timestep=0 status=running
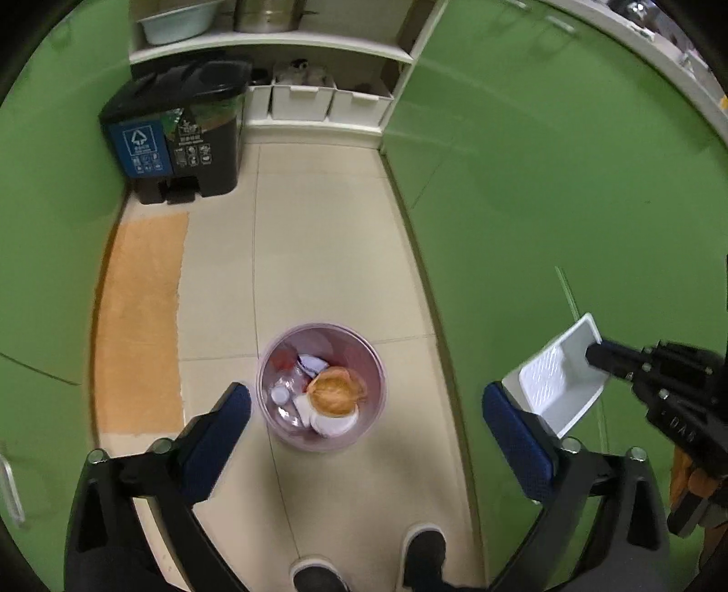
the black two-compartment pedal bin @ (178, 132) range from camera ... 18.1 in
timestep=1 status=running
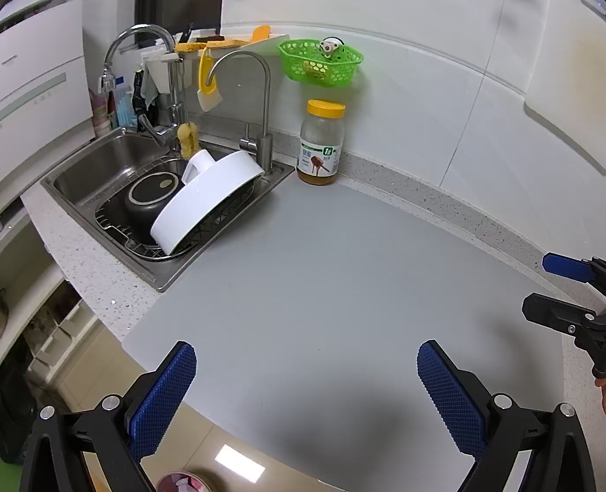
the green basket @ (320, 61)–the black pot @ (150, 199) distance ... 16.3 in
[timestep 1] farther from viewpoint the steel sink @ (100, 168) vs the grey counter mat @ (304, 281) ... the steel sink
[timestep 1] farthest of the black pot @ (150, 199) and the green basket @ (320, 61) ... the black pot
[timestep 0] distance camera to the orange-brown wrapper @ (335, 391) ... 20.8 in
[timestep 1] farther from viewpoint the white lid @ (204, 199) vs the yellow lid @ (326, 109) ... the yellow lid
